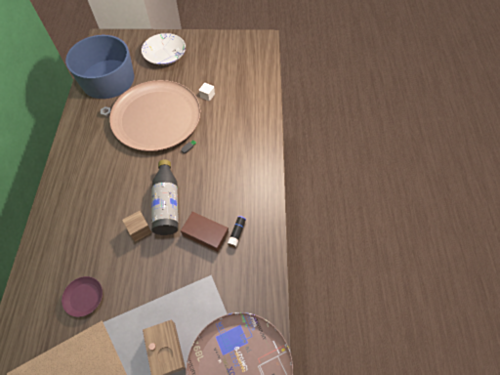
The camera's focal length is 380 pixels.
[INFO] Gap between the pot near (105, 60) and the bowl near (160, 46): 3.9 centimetres
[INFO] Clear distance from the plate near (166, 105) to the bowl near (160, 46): 5.4 centimetres
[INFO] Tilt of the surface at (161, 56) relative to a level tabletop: 0 degrees
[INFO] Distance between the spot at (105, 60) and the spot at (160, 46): 16.7 centimetres
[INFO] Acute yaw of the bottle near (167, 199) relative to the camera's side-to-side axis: 83 degrees
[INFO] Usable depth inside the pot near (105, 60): 8.1 centimetres
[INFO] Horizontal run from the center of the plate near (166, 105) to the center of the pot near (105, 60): 21.8 centimetres
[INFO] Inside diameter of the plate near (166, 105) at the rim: 23.8 centimetres
